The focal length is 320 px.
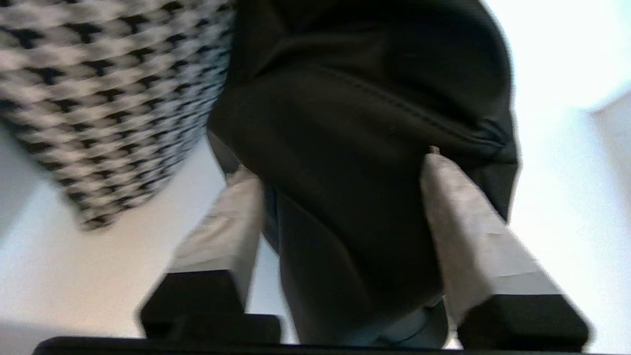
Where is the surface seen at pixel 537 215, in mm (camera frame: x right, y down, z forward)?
(299, 46, 429)

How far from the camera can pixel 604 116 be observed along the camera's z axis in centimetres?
60.8

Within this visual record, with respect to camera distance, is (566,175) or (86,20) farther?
(566,175)

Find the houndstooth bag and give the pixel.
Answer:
(98,98)

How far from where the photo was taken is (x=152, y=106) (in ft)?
0.69

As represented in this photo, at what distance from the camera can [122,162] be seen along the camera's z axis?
231 millimetres

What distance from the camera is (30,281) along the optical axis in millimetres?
240

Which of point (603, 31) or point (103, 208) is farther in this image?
point (603, 31)

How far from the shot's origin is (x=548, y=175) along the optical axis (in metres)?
0.48

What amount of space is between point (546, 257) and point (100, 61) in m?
0.49

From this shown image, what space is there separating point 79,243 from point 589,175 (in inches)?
26.82

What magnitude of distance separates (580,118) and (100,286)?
76.0 centimetres

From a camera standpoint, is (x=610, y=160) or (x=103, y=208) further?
(x=610, y=160)

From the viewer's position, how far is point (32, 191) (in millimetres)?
254

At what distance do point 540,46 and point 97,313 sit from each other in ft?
2.22

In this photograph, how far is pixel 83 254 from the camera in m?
0.26

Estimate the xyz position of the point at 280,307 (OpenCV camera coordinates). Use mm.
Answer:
(-31, 110, 281)

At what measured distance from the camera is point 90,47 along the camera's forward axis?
0.16 m
